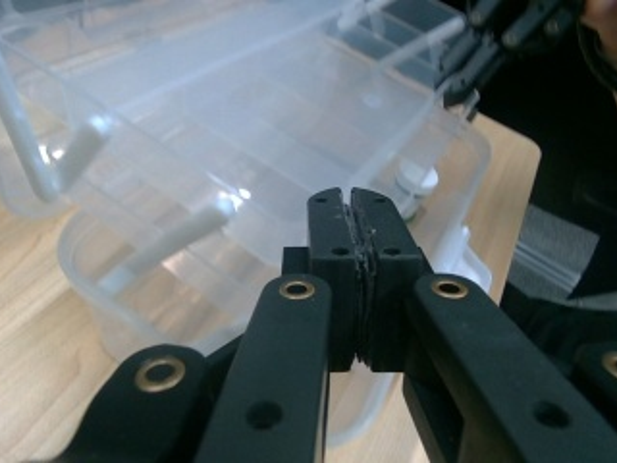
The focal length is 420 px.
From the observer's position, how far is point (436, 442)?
0.067 metres

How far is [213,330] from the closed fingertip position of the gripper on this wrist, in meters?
0.227

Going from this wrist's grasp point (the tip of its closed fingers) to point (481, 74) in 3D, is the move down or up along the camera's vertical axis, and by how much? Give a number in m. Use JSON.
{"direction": "up", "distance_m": 0.095}

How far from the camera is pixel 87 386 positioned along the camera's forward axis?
272 mm

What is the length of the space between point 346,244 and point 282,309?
0.081 ft

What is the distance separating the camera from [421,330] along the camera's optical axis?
72 mm

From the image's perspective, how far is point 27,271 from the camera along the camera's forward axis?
313 mm

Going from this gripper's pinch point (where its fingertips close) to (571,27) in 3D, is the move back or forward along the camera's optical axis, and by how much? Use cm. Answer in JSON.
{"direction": "forward", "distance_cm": 12.7}

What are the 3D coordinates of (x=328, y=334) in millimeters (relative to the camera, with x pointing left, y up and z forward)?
(-3, -16, 66)

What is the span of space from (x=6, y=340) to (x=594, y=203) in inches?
22.09

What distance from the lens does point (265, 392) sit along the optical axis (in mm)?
54

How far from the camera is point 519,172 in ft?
1.780

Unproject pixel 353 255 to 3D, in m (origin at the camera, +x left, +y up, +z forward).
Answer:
(-0.009, -0.005, 0.085)

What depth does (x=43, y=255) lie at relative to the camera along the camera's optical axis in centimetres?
32.4

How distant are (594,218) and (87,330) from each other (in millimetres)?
519

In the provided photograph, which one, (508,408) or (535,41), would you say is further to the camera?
(535,41)

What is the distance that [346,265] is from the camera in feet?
0.276

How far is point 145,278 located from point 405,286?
28.7 cm

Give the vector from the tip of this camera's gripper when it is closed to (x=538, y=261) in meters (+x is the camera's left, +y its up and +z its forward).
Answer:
(-0.765, -0.099, 1.277)

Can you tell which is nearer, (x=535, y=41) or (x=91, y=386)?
(x=535, y=41)

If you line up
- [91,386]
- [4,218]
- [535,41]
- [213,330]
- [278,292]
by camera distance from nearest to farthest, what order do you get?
[278,292] → [535,41] → [91,386] → [213,330] → [4,218]

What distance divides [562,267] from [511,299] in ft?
3.747

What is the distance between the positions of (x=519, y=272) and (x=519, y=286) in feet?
0.170

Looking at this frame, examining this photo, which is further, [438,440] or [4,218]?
[4,218]

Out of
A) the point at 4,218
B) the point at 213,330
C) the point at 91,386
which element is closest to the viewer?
the point at 91,386

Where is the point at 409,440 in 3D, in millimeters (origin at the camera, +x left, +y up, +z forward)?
(-72, -149, 294)

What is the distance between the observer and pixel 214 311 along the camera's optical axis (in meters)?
0.324
